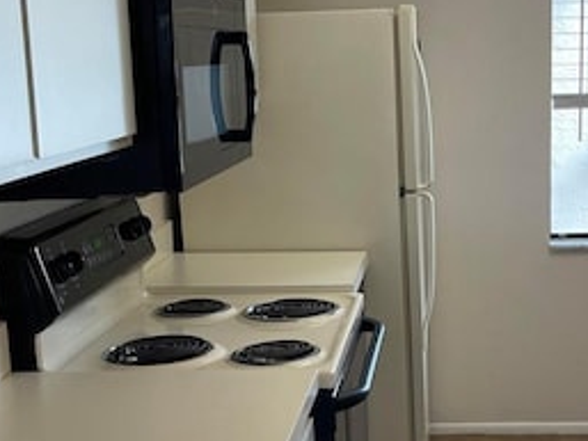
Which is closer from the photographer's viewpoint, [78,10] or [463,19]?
[78,10]

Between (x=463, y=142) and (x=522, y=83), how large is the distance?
1.06 feet

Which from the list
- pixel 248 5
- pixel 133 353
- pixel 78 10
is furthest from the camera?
pixel 248 5

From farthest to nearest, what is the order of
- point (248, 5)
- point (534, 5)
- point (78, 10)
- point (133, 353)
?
1. point (534, 5)
2. point (248, 5)
3. point (133, 353)
4. point (78, 10)

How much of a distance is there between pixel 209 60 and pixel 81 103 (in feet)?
2.31

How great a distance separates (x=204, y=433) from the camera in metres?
1.77

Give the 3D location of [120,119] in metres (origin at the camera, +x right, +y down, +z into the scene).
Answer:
(-0.30, -0.18, 1.94)

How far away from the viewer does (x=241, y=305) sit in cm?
288

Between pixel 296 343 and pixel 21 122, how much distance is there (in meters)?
1.05

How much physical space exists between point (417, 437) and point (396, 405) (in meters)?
0.13

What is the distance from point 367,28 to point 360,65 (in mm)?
117

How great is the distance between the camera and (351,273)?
3.13 metres

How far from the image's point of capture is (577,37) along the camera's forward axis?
403 centimetres

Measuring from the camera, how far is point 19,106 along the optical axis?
1.47 m

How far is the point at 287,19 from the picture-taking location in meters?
3.46

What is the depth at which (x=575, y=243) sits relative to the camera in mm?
4125

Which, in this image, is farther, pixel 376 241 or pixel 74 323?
pixel 376 241

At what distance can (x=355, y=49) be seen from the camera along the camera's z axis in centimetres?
343

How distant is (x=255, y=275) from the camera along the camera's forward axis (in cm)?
316

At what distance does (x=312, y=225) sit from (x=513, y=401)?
4.31ft

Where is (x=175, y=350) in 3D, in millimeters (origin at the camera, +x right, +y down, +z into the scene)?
(-258, 289, 2367)

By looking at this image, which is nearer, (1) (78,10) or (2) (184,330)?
(1) (78,10)

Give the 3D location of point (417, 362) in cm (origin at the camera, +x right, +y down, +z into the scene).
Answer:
(41, 47, 348)
